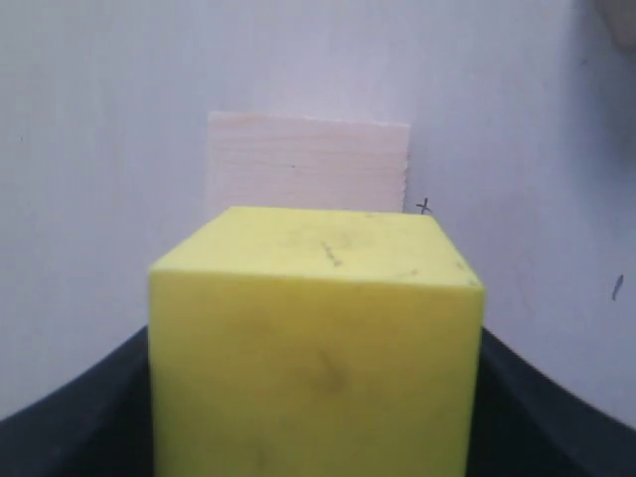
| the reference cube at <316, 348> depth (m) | 0.09 |
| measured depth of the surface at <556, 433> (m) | 0.07 |
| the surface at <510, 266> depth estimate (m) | 0.26 |
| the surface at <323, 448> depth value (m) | 0.09 |
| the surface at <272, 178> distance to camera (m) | 0.19 |
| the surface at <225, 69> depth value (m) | 0.27 |
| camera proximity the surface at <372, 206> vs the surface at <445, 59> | surface at <372, 206> |
